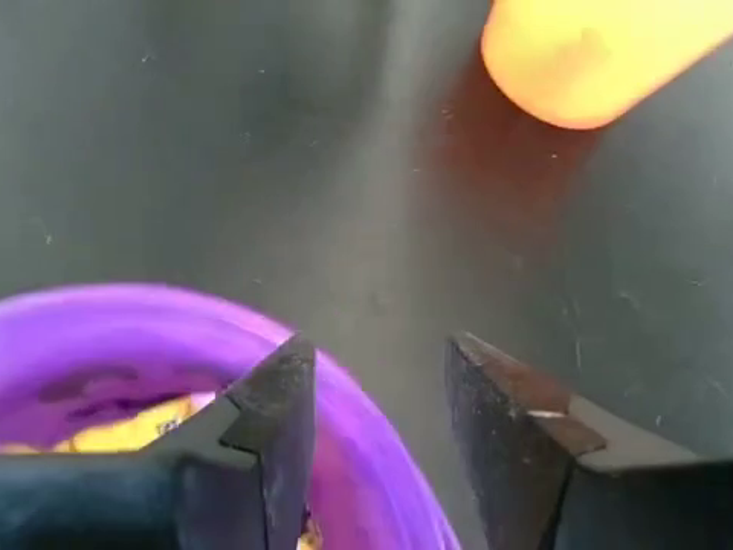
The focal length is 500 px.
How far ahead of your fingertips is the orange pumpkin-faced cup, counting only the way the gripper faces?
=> The orange pumpkin-faced cup is 0.197 m ahead.
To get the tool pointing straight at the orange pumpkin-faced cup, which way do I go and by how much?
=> Shift 0.121 m right and 0.073 m up.
